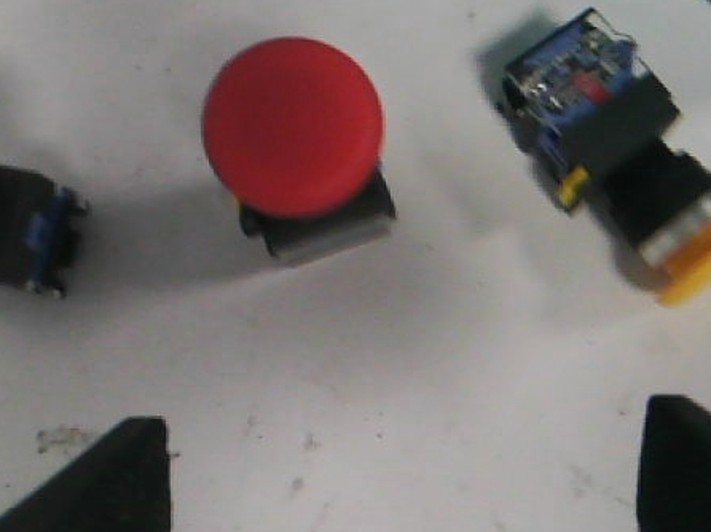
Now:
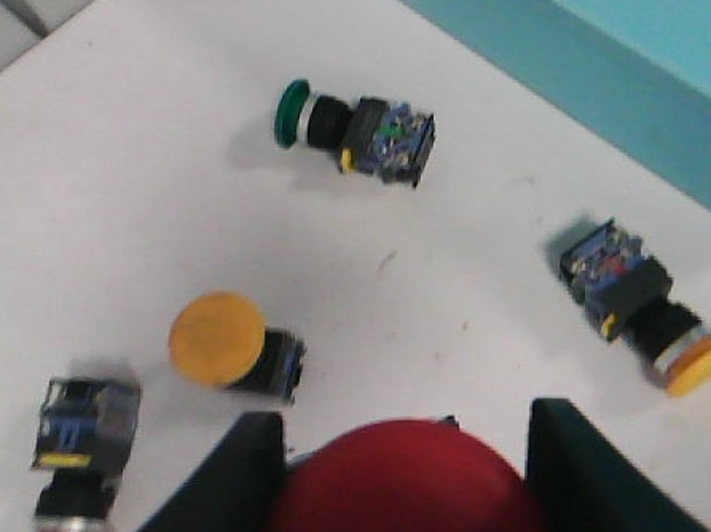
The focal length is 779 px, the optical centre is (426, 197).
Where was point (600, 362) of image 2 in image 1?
[553, 243]
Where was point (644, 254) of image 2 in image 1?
[638, 68]
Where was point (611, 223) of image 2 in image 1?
[587, 17]
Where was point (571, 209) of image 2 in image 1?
[520, 3]
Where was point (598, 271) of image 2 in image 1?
[563, 95]
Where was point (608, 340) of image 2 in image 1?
[568, 208]
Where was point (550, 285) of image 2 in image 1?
[484, 119]
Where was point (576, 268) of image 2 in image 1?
[528, 89]
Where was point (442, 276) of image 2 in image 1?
hidden
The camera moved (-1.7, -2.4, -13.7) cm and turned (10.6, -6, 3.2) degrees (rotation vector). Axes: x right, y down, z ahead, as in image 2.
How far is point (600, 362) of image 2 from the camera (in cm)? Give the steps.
In image 1: (553, 243)
Lens distortion: small
With the camera's turn undone = (553, 243) rotated by (-10.6, 6, -3.2) degrees = (650, 384)
Disparity in x = 650 − 600 = 50 px
Pixels from centre = 650 − 426 = 224 px
Depth = (focal length × move right − pixels from centre × move ahead) ÷ disparity = (779 × (-1.7) − 224 × (-13.7)) ÷ 50 = (-1324.3 − (-3068.8)) ÷ 50 = 1744.5 ÷ 50 = 34.9 cm
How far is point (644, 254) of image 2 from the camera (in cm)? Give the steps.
In image 1: (638, 68)
Lens distortion: small
With the camera's turn undone = (638, 68) rotated by (-10.6, 6, -3.2) degrees = (721, 197)
Disparity in x = 721 − 644 = 77 px
Pixels from centre = 721 − 426 = 295 px
Depth = (focal length × move right − pixels from centre × move ahead) ÷ disparity = (779 × (-1.7) − 295 × (-13.7)) ÷ 77 = (-1324.3 − (-4041.5)) ÷ 77 = 2717.2 ÷ 77 = 35.3 cm
